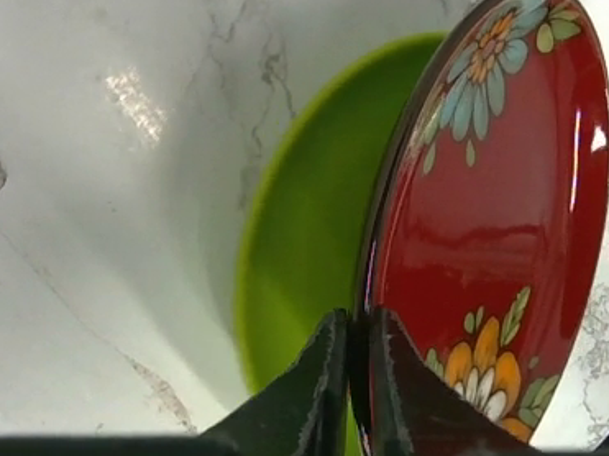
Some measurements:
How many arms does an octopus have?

An octopus has eight arms.

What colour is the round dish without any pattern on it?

Bright green

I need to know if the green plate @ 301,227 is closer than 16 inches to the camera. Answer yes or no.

yes

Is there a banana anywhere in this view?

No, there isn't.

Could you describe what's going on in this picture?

A dark gripper is at the edge of a shiny red dish decorated with painted flowers, which is tilted up. Behind it is a plain green dish, and both are over a pale, marble-like surface with thin veins.

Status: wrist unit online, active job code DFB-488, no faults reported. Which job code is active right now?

The active job code is DFB-488.

